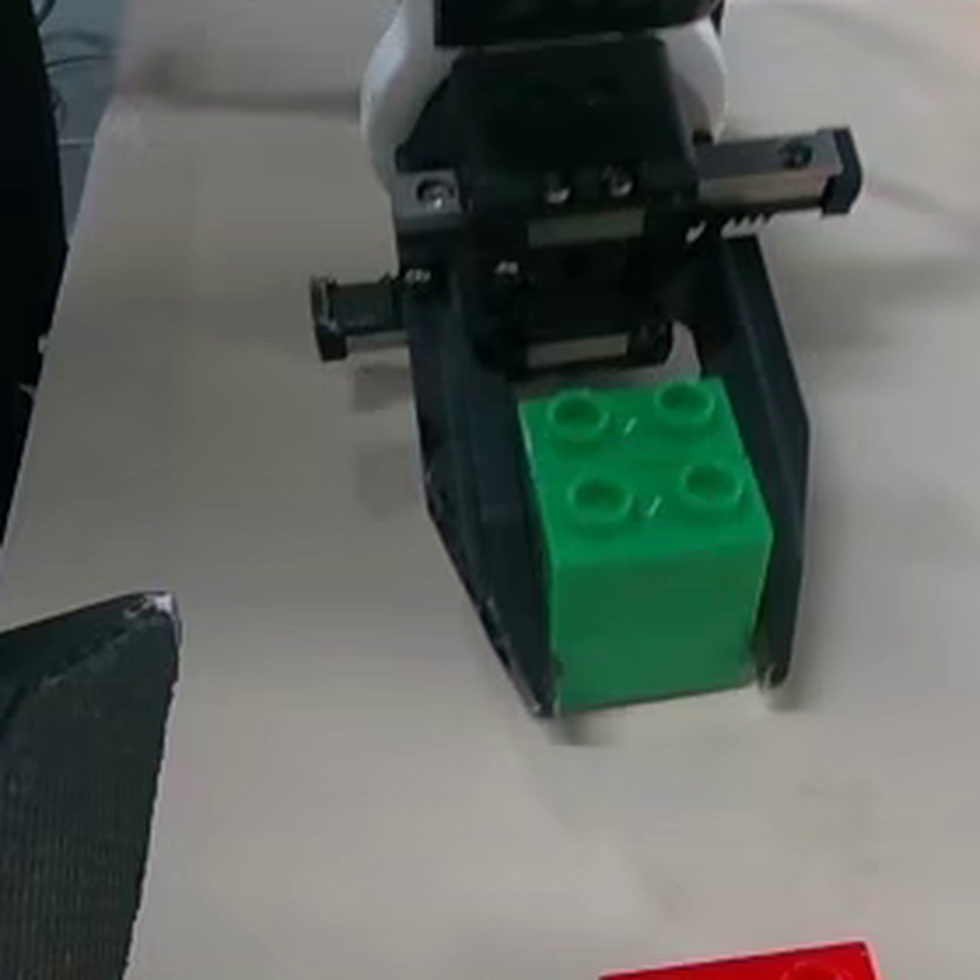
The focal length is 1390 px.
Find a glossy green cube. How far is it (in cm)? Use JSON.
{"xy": [656, 526], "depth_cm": 18.9}
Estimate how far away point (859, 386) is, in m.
0.25
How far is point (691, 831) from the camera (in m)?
0.20
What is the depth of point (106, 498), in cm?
24.5
